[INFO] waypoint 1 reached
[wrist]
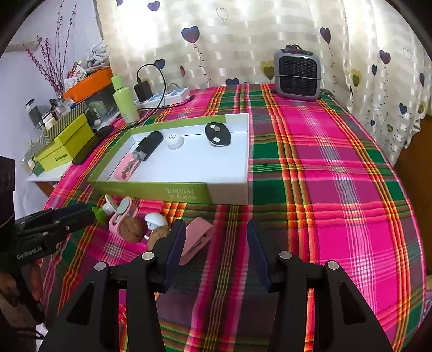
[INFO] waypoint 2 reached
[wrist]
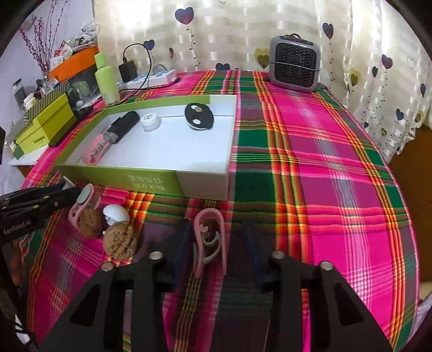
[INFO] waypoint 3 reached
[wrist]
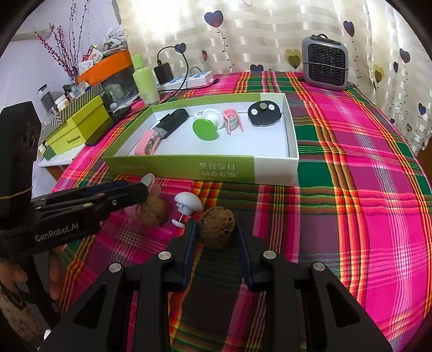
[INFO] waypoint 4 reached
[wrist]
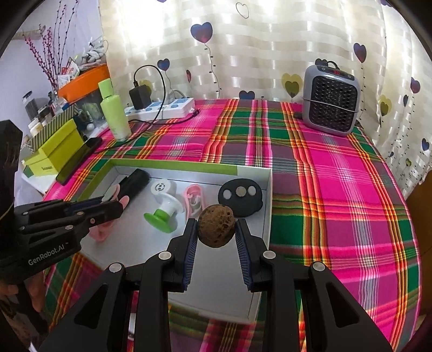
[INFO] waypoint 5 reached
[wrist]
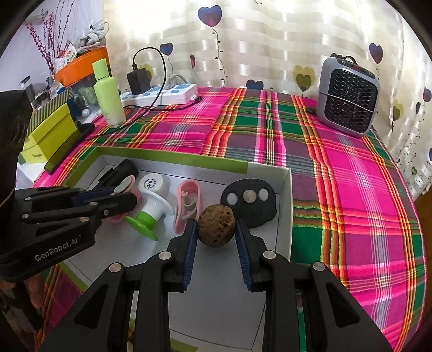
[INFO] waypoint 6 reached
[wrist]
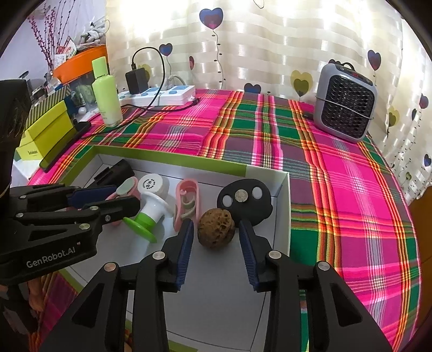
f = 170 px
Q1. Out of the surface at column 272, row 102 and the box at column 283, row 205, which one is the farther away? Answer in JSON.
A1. {"result": "surface at column 272, row 102"}

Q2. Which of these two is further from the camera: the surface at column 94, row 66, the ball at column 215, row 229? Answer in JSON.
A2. {"result": "surface at column 94, row 66"}

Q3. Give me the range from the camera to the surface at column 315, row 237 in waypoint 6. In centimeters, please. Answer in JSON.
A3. {"result_cm": 12.5}

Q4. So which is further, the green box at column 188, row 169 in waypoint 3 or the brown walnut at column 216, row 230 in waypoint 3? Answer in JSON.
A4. {"result": "green box"}

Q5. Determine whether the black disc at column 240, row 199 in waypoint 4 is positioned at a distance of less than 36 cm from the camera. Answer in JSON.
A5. {"result": true}

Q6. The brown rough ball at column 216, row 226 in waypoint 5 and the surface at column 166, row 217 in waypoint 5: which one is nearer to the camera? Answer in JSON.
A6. {"result": "brown rough ball at column 216, row 226 in waypoint 5"}

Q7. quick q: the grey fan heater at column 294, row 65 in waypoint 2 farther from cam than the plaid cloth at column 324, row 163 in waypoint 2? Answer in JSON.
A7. {"result": true}

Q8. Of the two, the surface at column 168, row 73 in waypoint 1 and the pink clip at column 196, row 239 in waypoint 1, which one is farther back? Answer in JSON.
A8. {"result": "surface at column 168, row 73 in waypoint 1"}

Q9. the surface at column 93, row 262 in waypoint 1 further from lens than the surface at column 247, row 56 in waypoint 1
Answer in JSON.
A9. {"result": false}

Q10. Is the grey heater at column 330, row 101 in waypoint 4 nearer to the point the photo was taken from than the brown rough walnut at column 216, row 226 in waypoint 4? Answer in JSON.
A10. {"result": false}

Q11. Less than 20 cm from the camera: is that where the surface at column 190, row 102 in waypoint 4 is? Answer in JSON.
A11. {"result": false}

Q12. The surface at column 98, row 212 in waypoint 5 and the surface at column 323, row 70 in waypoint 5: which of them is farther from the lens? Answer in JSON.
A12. {"result": "surface at column 323, row 70 in waypoint 5"}

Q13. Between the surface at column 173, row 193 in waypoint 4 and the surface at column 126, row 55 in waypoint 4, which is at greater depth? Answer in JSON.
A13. {"result": "surface at column 126, row 55 in waypoint 4"}

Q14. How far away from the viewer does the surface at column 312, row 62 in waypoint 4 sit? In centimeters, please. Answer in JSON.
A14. {"result_cm": 29.9}

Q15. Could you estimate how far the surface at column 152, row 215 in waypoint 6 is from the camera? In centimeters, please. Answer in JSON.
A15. {"result_cm": 12.0}

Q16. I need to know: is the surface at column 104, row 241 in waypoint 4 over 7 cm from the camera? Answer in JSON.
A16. {"result": true}

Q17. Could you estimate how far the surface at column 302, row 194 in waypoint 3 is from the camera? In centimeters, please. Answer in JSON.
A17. {"result_cm": 13.6}

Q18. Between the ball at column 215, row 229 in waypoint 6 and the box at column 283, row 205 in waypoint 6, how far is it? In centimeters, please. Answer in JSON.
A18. {"result_cm": 5.8}

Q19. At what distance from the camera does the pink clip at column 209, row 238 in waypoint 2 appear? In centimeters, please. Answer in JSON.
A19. {"result_cm": 12.2}

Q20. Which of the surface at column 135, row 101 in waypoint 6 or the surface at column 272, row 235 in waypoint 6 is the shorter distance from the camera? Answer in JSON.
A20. {"result": "surface at column 272, row 235 in waypoint 6"}

